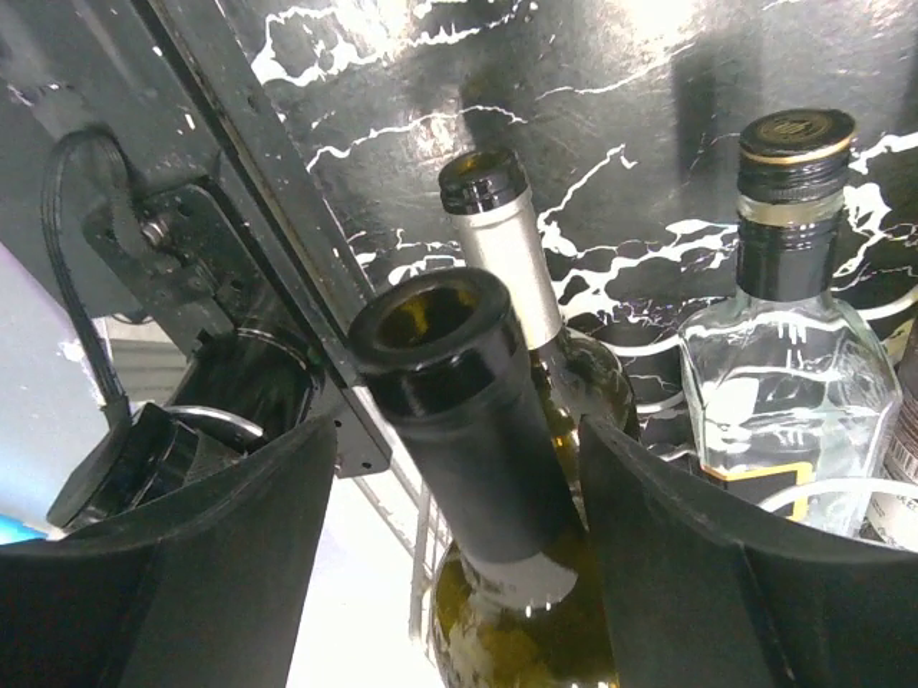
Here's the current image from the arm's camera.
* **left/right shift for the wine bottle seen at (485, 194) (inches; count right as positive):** 0.4
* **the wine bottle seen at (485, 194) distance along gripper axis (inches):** 2.6
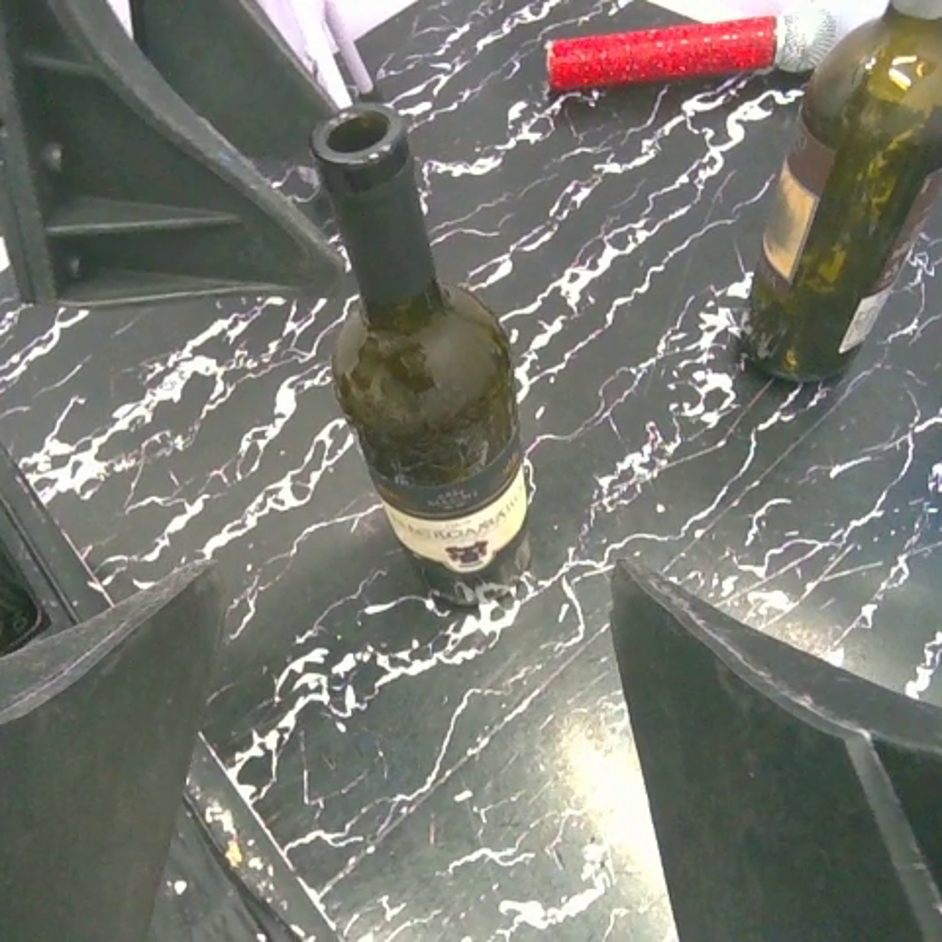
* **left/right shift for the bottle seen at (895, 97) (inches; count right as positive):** 8.2
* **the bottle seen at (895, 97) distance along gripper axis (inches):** 10.3
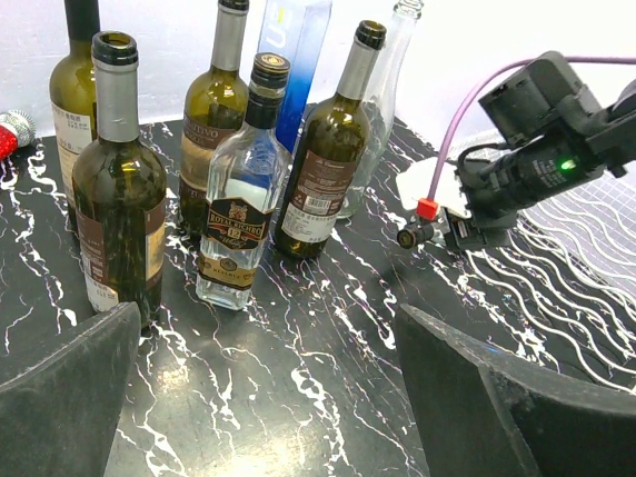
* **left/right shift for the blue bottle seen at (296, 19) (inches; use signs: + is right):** 1.1
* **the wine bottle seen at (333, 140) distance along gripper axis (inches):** 12.3
